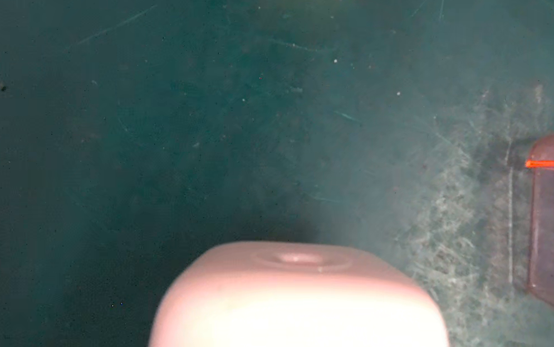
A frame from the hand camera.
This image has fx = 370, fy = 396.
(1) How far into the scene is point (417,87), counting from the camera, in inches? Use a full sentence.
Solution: From the lens, point (417,87) is about 5.5 inches away.
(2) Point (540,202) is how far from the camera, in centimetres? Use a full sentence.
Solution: From the lens, point (540,202) is about 13.6 centimetres away.
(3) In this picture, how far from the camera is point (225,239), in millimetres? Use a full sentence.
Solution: The estimated depth of point (225,239) from the camera is 139 millimetres.
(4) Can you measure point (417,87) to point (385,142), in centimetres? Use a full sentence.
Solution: The distance from point (417,87) to point (385,142) is 2.4 centimetres.
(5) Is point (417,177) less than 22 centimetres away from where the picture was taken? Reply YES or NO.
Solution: YES
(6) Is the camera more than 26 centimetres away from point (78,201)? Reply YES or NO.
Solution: NO
